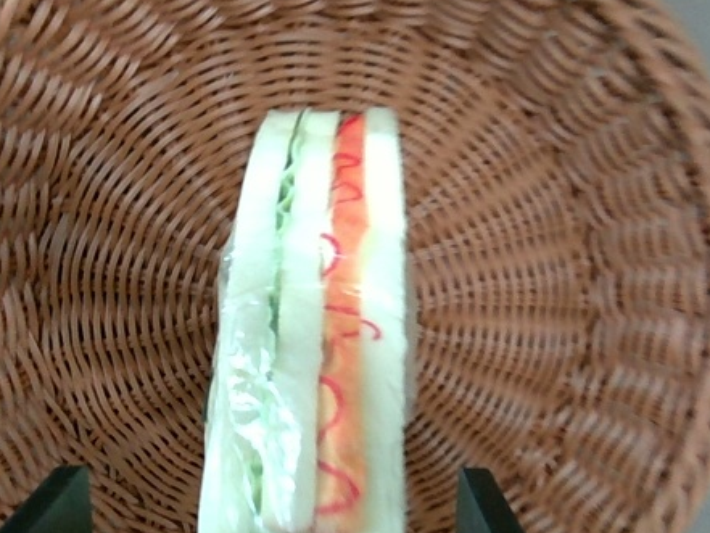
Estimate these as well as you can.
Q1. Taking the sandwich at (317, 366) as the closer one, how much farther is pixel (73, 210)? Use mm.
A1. 78

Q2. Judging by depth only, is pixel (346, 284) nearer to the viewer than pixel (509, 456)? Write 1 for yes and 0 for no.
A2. 1

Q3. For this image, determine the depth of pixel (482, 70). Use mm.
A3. 238

